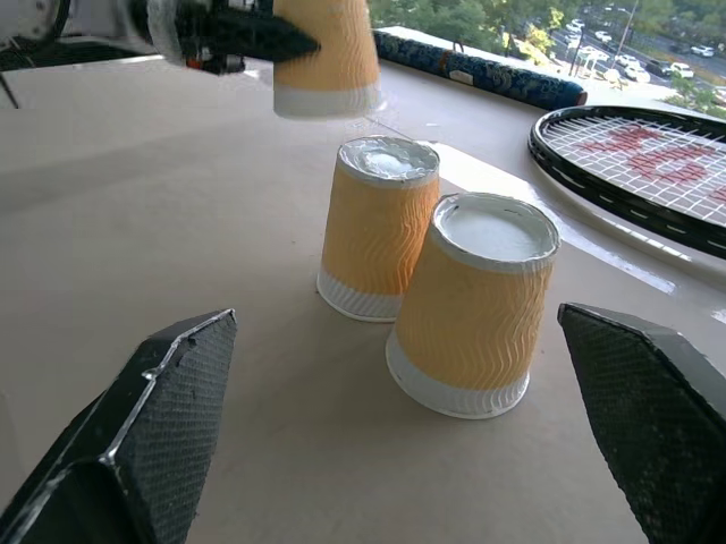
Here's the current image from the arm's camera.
> is the spot at (585, 221) closer than 90 cm to the camera
a: No
b: Yes
b
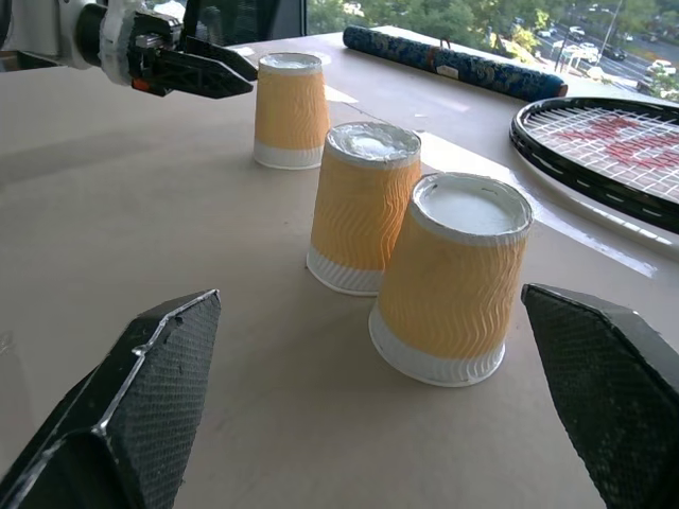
> is the spot at (477, 100) closer than 70 cm to the camera
a: No
b: Yes
b
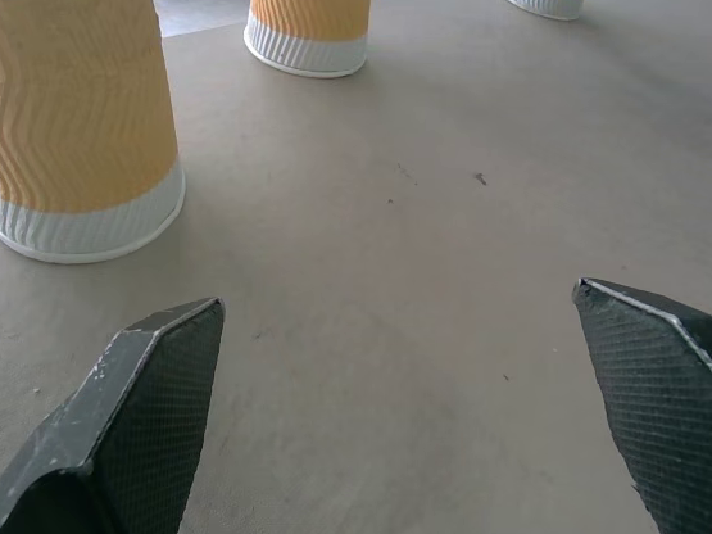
> is the spot at (148, 25) closer than 30 cm to the camera
a: Yes
b: No
a
